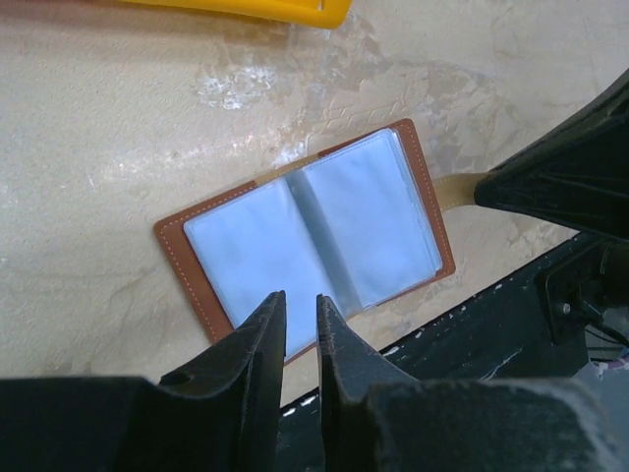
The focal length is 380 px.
From where this photo was taken, how far away is the tan strip at pixel (454, 190)? (in inches) Round it.
11
From where this photo was taken, how far away is pixel (49, 59)? (in inches) Round it.
7
From where this photo was taken, how far away is pixel (217, 157)? (in inches) Round it.
8
From where this photo was taken, how far away is the card holder at pixel (310, 231)? (in inches) Round it.
9
From where this photo was taken, how far away is pixel (502, 278)? (in inches) Round it.
12
From where this photo was taken, how far away is pixel (215, 383)? (in inches) Round it.
3
Along the viewing direction, how far away is pixel (220, 20)? (in inches) Round it.
8
What's the z-distance of pixel (195, 305) from the camera? (in inches) Round it.
8
